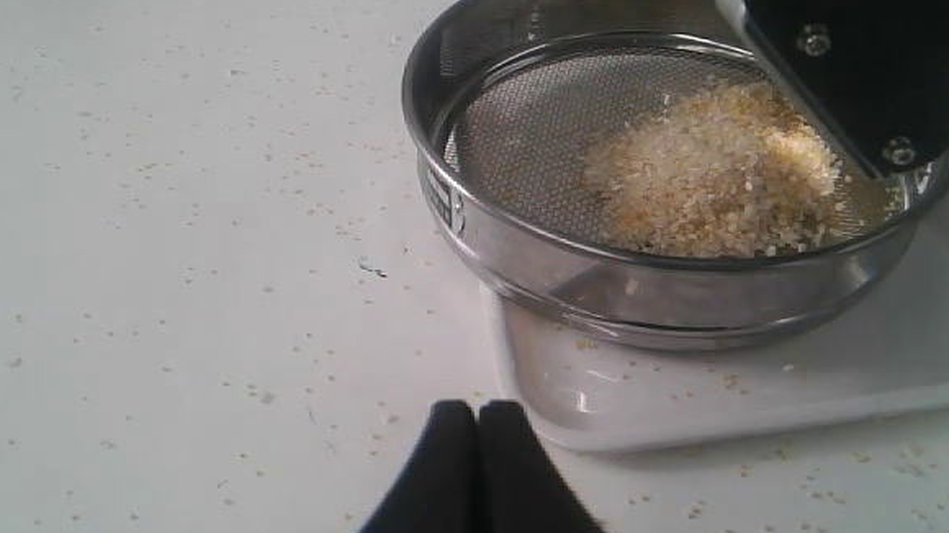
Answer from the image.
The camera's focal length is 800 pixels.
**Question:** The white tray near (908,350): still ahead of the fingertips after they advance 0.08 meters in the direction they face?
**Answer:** yes

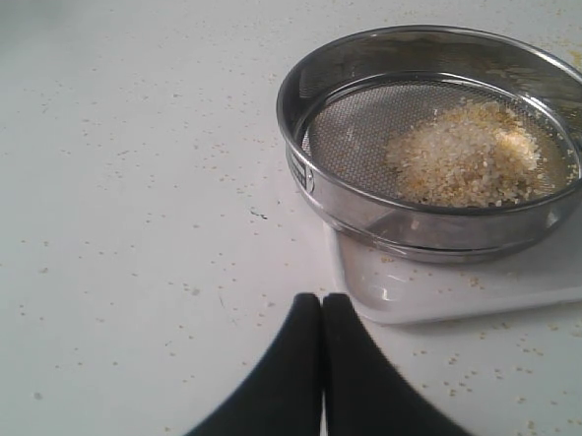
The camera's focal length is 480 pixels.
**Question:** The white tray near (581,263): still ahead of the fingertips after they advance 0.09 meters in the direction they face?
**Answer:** yes

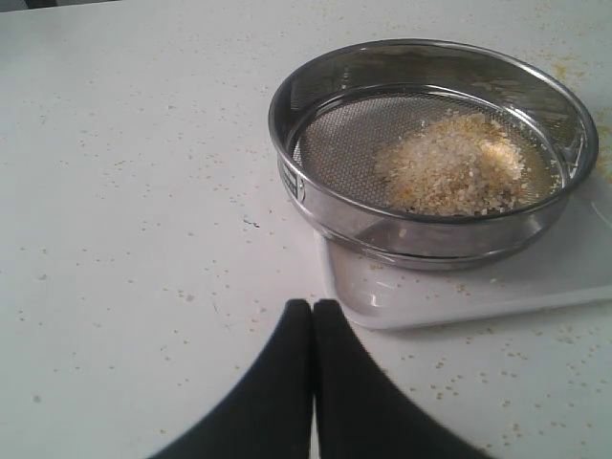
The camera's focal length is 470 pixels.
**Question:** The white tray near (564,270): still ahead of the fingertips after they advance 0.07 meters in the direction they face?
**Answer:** yes

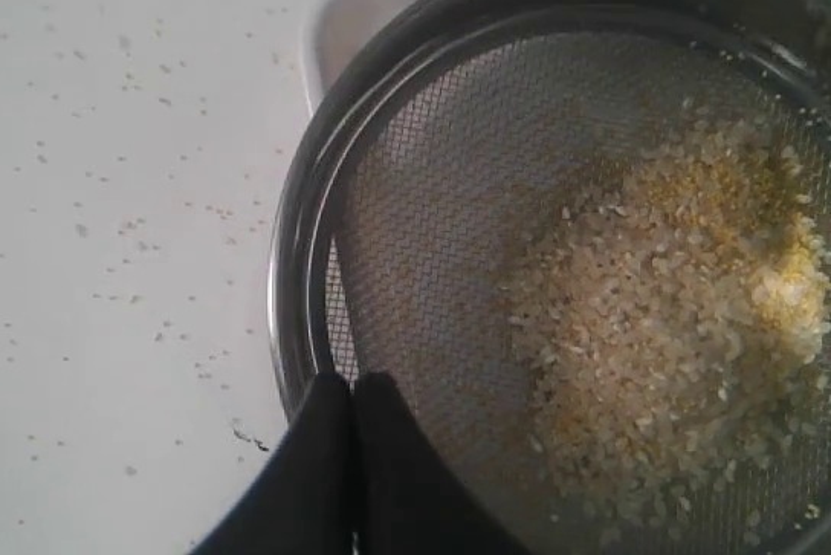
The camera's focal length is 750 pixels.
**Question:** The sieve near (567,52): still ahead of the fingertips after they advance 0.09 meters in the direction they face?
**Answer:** yes

